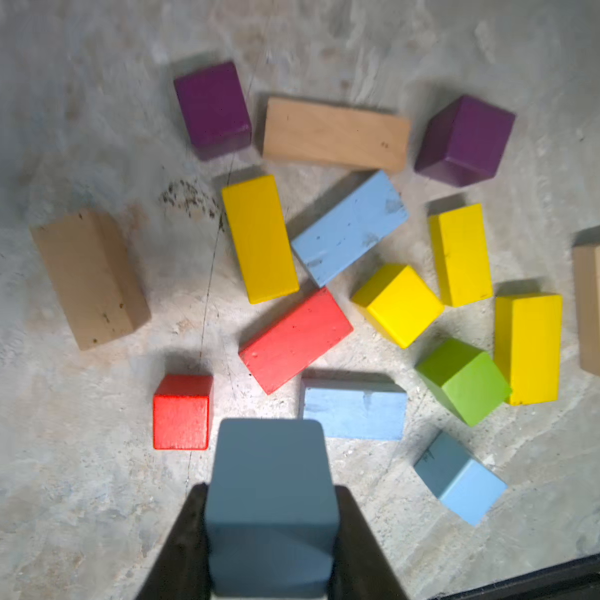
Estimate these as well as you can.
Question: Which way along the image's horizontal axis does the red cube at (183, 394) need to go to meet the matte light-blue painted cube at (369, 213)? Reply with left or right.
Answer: right

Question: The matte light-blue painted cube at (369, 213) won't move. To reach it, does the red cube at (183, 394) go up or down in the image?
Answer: up

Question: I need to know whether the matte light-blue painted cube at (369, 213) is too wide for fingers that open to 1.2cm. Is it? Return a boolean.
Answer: true

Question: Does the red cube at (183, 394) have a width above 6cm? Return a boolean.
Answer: false

